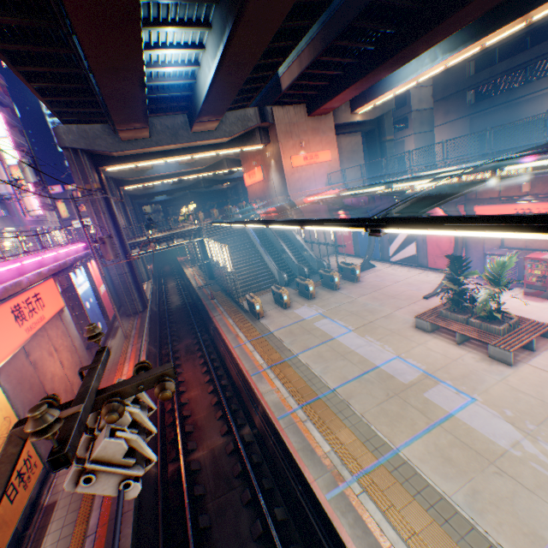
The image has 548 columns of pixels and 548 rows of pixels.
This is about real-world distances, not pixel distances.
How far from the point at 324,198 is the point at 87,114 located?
1958 cm

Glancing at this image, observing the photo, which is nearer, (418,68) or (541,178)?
(541,178)

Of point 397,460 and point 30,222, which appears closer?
point 397,460

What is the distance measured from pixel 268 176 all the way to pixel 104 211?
16.3 meters

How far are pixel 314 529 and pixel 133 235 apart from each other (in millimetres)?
36786

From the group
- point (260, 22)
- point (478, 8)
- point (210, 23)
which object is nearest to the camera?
point (260, 22)

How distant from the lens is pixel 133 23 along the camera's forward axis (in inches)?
369

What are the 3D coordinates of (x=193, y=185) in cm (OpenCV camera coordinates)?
(-1733, -1898, 5869)

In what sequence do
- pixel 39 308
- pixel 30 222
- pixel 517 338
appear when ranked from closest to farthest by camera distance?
pixel 517 338 → pixel 39 308 → pixel 30 222

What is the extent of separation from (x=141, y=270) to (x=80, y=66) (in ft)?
85.6

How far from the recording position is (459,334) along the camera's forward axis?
1118 centimetres

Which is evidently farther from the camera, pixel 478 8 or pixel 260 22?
pixel 478 8

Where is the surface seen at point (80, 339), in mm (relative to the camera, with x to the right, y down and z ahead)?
(-10603, 3597, 15047)

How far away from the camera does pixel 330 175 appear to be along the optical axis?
93.6 feet

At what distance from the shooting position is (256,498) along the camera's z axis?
834cm

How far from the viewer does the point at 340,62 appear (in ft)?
62.6

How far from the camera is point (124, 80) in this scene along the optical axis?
12.9 metres

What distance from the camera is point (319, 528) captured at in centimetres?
694

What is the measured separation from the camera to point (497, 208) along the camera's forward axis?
47.6ft

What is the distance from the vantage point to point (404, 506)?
20.6ft

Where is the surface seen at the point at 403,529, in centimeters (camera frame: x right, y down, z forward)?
(278, 547, 587)

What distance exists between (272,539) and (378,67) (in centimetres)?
2416

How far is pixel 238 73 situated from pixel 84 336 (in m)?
16.9
